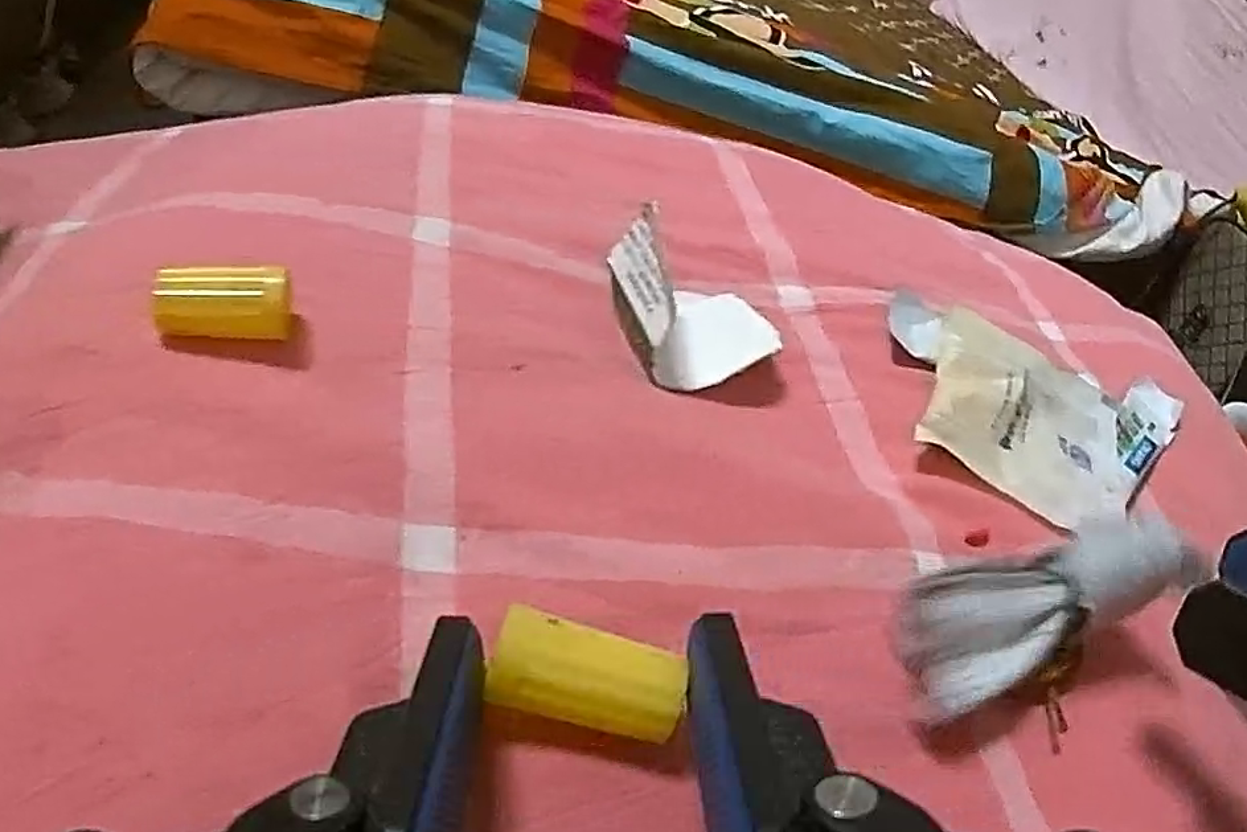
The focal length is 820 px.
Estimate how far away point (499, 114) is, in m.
0.273
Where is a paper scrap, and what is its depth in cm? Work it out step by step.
Position in the image: (690, 339)
Edges: (612, 249), (735, 375)
Size in pixels = sqrt((735 - 612)**2 + (375 - 249)**2) = 176 px
True size ~ 4.4 cm
Depth = focal length * true size / size in pixels = 820 * 4.4 / 176 = 20.5 cm
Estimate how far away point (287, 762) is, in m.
0.103
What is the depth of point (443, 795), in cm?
8.4
